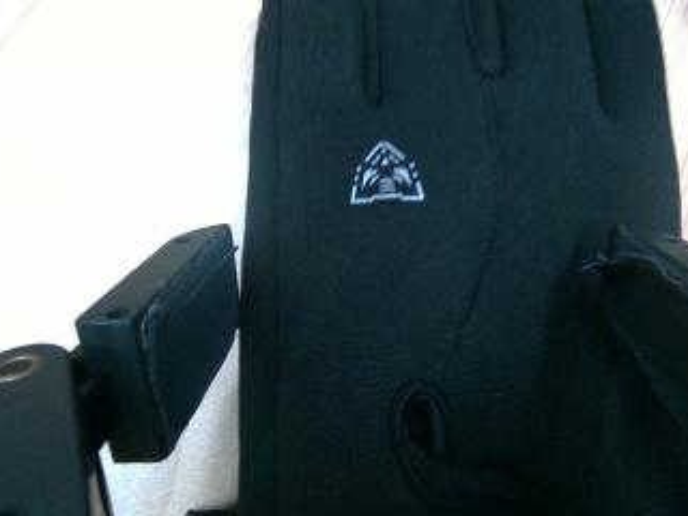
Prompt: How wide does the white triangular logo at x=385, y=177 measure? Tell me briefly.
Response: That'd be about 1.5 cm.

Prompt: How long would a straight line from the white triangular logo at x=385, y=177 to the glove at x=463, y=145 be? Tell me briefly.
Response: About 2.2 cm apart.

